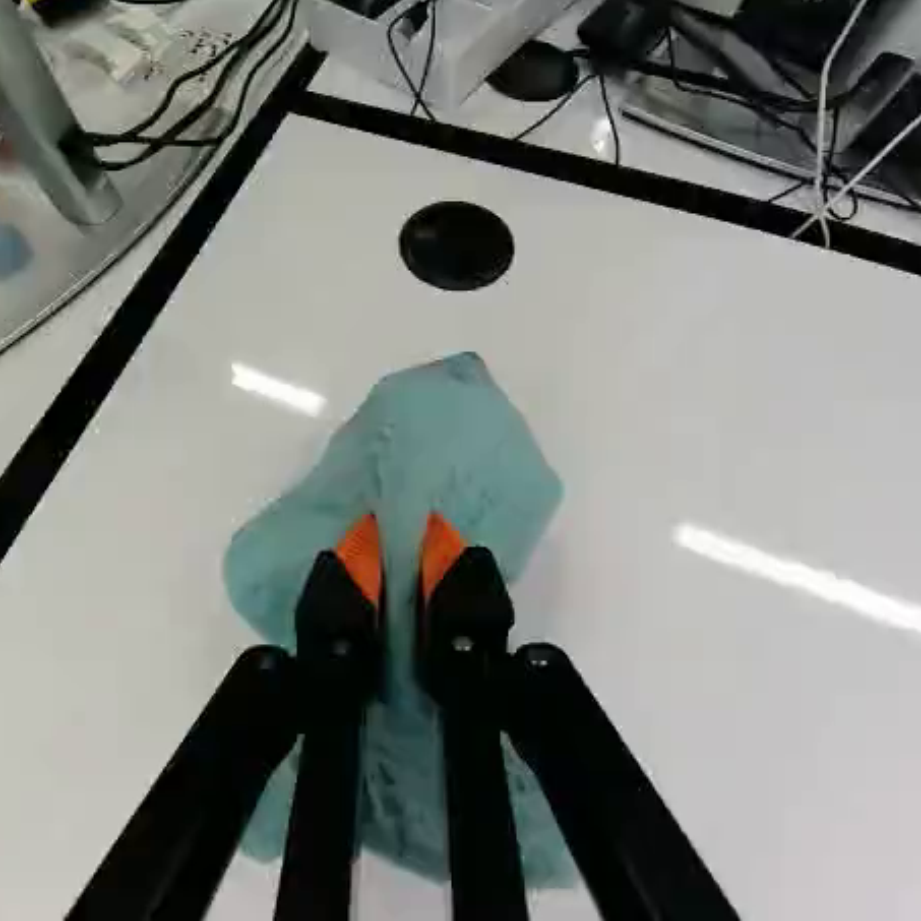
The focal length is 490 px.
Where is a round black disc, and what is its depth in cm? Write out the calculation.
Location: (456, 244)
Edges: (399, 246), (513, 246)
Span in pixels = 513 - 399 = 114 px
Physical span: about 8.6 cm
Depth = focal length * physical span / span in pixels = 490 * 8.6 / 114 = 37.0 cm
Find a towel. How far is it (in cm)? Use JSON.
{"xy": [440, 454], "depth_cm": 17.0}
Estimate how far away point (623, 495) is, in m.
0.295
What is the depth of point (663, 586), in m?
0.273
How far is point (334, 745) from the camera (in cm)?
10.2
